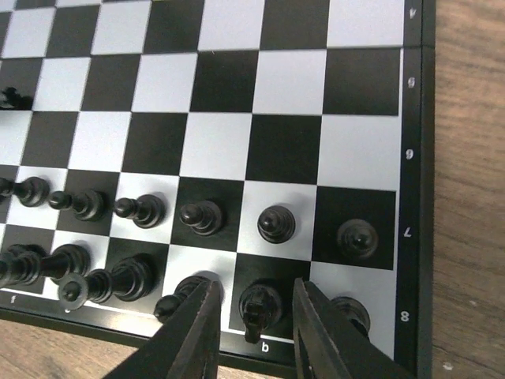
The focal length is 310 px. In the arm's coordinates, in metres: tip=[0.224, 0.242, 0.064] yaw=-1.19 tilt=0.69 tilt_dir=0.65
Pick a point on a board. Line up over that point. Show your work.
Board: pixel (284, 103)
Spot straight below the gripper: (265, 295)
Error right in the picture ≈ 0.007 m
Error up in the picture ≈ 0.081 m
Picture right, in the arm's axes = (cos(yaw), sin(yaw)) = (cos(-1.19), sin(-1.19)) = (0.372, -0.928)
Picture up, in the arm's axes = (-sin(yaw), cos(yaw)) = (0.928, 0.372)
Move = error right × picture right + error up × picture up = 0.007 × (0.372, -0.928) + 0.081 × (0.928, 0.372) = (0.078, 0.024) m
Target = tip + move = (0.224, 0.242) + (0.078, 0.024) = (0.302, 0.266) m
Distance to move = √(0.078² + 0.024²) = 0.082 m
Already lined up (within 0.02 m)? 0.082 ≥ 0.02, so no
